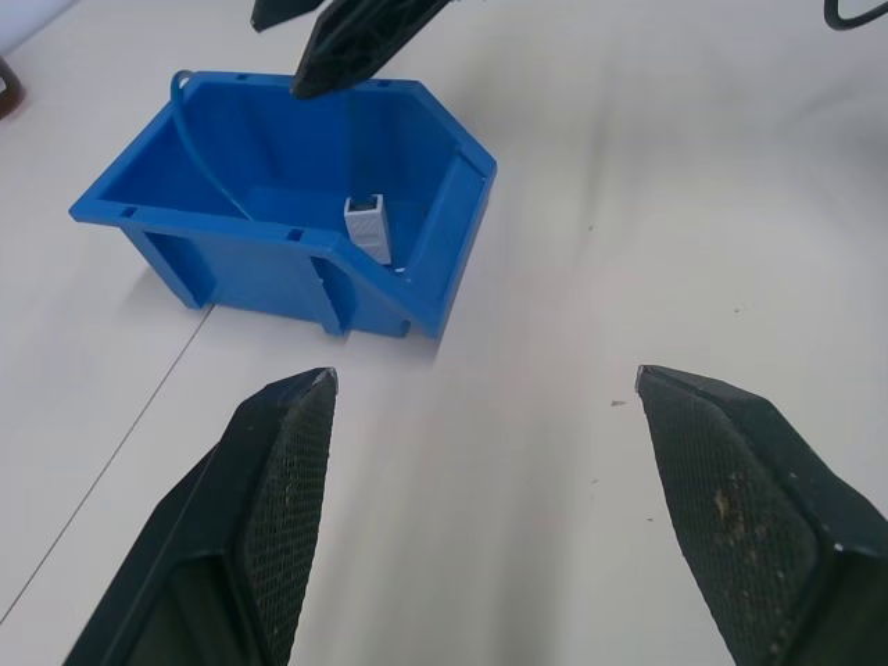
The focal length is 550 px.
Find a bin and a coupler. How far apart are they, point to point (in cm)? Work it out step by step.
Bin: pixel (415, 165), depth: about 31.2 cm
Coupler: pixel (366, 228), depth: about 30.2 cm
Offset in the image plane: about 4.6 cm
Depth offset = 31.2 - 30.2 = 1.0 cm
Total distance = sqrt(offset in the image plane^2 + depth offset^2) = sqrt(4.6^2 + 1.0^2) = 4.7 cm
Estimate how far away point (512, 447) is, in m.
0.23
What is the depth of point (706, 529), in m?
0.08
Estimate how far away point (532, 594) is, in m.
0.20
